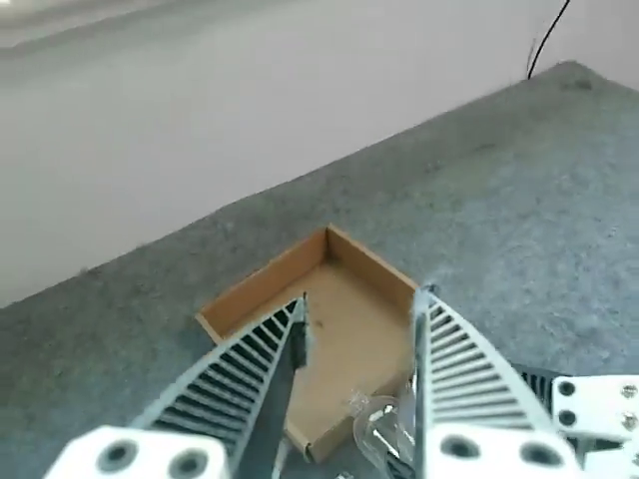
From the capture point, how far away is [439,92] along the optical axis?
608 mm

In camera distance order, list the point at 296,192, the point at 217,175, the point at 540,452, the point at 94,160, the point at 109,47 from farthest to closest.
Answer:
1. the point at 296,192
2. the point at 217,175
3. the point at 94,160
4. the point at 109,47
5. the point at 540,452

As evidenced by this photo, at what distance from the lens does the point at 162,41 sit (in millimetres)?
403

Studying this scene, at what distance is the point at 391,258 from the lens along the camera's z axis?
17.82 inches

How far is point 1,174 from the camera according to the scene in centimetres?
40.0

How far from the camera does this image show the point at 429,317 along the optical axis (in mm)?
113

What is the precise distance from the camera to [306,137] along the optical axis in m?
0.540

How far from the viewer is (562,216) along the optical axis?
46.5cm

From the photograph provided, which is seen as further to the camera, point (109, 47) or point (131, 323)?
point (131, 323)

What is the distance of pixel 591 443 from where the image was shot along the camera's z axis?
0.142m

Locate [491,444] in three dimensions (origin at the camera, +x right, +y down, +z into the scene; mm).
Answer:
(28, 33, 72)

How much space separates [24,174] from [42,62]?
0.104 meters

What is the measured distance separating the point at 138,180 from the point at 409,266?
29.1 cm

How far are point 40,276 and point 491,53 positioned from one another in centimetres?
61.9

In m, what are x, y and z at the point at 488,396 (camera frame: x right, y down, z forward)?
(0.033, 0.030, 0.087)

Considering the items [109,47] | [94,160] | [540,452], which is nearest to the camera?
[540,452]

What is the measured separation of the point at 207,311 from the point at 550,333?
11.36 inches

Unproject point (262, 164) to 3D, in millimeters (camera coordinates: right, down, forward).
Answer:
(-67, -90, 532)

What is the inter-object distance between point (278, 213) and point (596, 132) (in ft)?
1.323

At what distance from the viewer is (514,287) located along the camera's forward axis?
41.0 centimetres

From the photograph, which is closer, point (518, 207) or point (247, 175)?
point (518, 207)

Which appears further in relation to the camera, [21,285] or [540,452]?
[21,285]

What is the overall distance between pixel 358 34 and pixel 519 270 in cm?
30.3
